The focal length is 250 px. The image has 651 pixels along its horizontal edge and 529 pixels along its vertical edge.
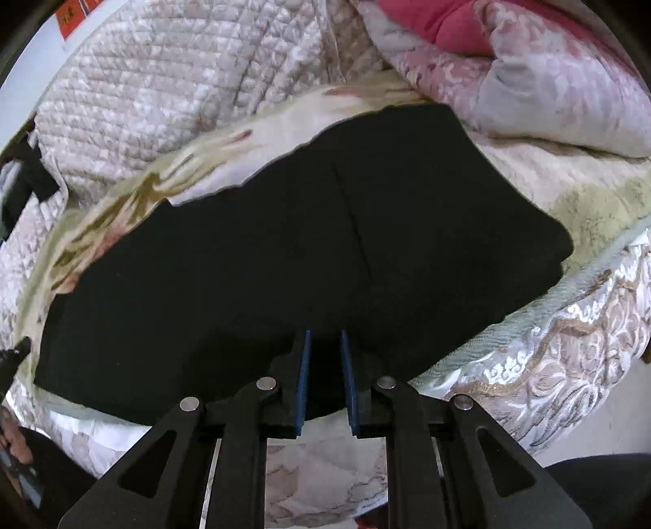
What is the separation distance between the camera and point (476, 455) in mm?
42

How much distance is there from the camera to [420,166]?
13.2 cm

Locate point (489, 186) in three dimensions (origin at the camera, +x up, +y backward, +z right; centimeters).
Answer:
(5.0, -11.7, 9.6)

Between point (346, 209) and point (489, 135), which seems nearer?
point (346, 209)

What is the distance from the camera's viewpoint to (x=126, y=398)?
0.426 ft

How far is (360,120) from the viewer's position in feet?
0.552

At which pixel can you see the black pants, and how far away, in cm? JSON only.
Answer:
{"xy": [284, 252], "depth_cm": 14.2}

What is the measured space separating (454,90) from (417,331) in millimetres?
270

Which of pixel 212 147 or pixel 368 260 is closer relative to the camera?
pixel 368 260

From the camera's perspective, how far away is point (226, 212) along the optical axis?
7.45 inches

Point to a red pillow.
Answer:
[447, 20]

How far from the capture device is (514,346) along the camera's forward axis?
101 mm

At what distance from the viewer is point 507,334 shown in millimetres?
96

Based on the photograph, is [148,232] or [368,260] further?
[148,232]

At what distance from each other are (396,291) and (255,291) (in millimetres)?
78

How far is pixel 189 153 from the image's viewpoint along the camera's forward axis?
335 millimetres

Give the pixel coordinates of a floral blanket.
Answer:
[570,191]

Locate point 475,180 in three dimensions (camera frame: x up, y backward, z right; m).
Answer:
(0.054, -0.120, 0.089)

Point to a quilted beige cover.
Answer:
(162, 81)

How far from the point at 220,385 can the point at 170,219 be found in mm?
183

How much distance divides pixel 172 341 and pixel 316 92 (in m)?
0.388
